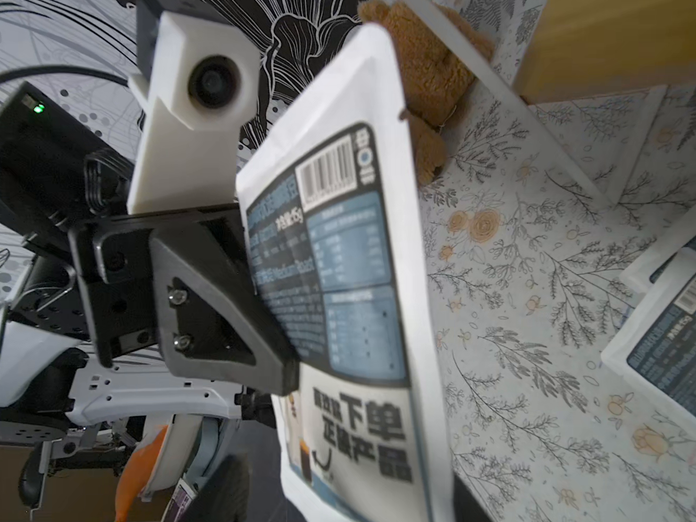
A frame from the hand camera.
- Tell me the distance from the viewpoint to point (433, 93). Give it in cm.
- 47.8 centimeters
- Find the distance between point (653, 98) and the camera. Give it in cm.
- 31.7 centimeters
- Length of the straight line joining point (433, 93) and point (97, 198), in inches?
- 16.5 inches
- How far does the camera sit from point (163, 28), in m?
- 0.121 meters
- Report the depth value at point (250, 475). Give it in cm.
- 67.4 centimeters
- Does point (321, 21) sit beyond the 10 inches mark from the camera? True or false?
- true
